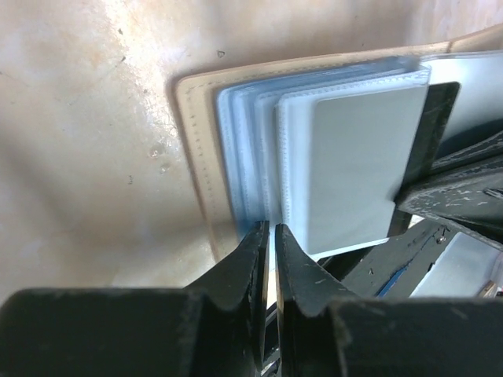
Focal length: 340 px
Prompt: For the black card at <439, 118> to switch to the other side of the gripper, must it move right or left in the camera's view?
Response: left

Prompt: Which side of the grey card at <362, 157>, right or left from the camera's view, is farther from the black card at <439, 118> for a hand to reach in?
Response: left

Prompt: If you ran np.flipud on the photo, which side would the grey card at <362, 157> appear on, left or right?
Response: right

